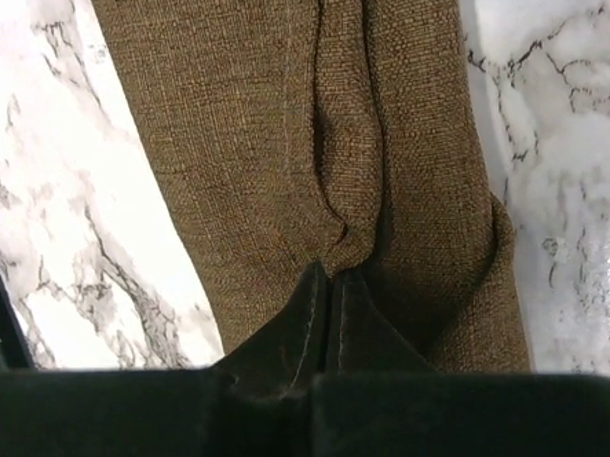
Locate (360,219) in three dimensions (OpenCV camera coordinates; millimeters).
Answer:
(13, -2, 129)

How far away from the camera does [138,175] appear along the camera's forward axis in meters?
0.18

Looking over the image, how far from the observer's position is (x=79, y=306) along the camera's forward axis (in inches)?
8.72

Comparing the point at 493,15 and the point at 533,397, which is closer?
the point at 533,397

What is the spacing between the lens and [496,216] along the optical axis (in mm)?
126

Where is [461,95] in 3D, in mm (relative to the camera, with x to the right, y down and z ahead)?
(35, -29, 116)

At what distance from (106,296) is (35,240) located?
0.117 ft

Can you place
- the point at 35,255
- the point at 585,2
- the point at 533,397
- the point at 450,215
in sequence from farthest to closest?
1. the point at 35,255
2. the point at 450,215
3. the point at 585,2
4. the point at 533,397

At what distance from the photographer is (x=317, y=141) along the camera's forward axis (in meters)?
0.13

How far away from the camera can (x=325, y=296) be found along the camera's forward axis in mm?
121

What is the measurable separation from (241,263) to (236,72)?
0.05m

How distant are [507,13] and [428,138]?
0.105 ft

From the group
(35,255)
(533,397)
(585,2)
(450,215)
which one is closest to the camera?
(533,397)

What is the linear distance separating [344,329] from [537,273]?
0.06 m

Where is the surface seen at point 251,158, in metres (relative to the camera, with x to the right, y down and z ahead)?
(-0.013, -0.017, 0.136)

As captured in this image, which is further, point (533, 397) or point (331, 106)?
point (331, 106)

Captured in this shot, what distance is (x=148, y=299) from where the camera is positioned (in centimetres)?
20.2

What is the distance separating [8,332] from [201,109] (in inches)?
7.16

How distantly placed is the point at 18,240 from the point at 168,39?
0.426ft

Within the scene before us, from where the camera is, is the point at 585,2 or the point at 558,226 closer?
the point at 585,2

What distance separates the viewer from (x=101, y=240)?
0.655 feet

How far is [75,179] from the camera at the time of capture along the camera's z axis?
0.633ft

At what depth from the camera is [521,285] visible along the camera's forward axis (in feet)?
0.45
